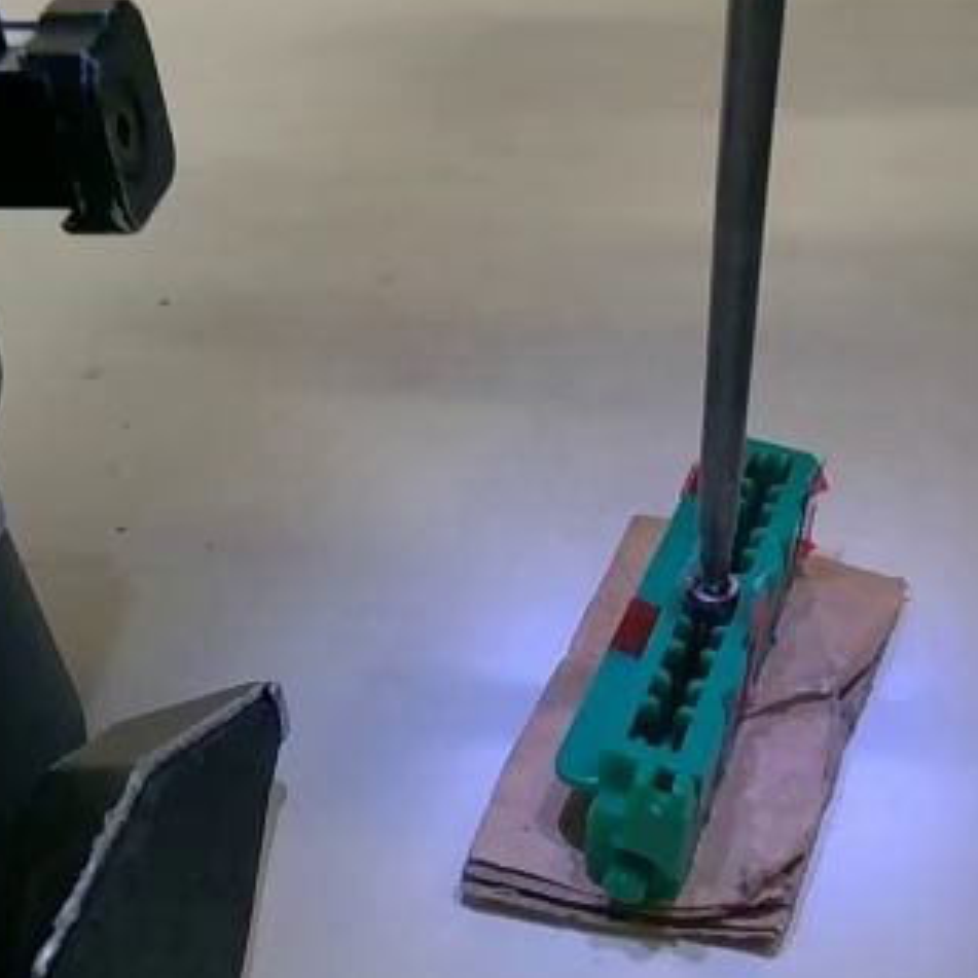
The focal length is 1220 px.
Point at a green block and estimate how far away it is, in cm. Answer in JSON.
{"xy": [649, 741], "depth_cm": 10.5}
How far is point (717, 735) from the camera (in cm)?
10.2
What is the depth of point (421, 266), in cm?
19.3
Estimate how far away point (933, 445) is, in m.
0.156
